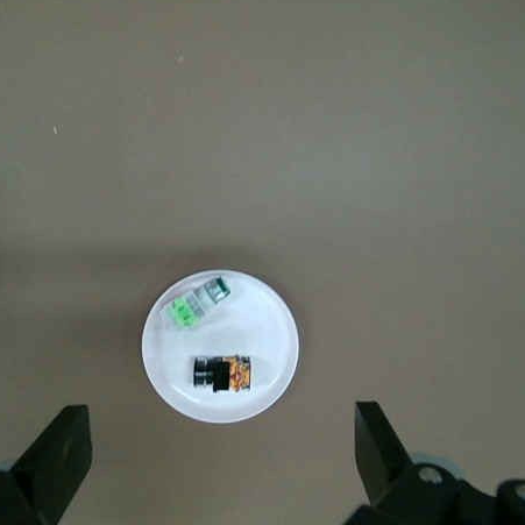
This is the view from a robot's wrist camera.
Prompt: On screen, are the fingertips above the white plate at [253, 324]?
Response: no

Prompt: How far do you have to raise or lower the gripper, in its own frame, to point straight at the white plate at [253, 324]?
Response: down by 7.5 cm

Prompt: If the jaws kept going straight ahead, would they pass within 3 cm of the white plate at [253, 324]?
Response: no

